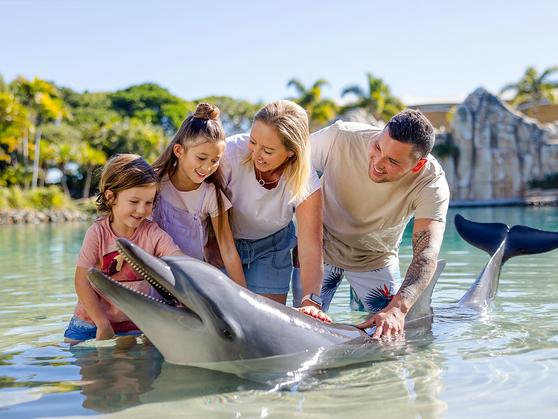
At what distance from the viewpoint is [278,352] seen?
3.24 m

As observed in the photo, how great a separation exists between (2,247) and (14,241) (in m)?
1.90

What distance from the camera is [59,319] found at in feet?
17.7

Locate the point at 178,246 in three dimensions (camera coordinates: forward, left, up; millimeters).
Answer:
(4030, 706, -260)

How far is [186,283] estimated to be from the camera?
2.97 meters

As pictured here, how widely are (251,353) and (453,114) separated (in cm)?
3495

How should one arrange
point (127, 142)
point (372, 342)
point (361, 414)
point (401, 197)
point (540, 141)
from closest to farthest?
point (361, 414), point (372, 342), point (401, 197), point (540, 141), point (127, 142)

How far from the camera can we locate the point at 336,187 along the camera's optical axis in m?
4.74

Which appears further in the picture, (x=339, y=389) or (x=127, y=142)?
(x=127, y=142)

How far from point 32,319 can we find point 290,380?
3.32 metres

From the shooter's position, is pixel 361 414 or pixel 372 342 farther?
pixel 372 342

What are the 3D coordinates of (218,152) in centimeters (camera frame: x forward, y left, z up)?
(381, 40, 38)

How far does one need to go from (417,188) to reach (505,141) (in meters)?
32.3

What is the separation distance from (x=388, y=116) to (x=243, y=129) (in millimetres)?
17490

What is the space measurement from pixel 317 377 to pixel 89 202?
35535mm

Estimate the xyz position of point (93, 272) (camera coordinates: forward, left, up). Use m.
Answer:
(2.95, 0.96, -0.32)

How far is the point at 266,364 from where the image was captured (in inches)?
126

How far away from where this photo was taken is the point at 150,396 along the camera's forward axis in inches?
116

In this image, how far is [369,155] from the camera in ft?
14.6

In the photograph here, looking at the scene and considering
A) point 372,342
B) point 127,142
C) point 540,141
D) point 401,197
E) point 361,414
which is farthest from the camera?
point 127,142

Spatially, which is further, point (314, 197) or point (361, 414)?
point (314, 197)

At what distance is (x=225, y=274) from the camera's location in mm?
3148

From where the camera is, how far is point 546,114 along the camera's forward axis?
45.7 m
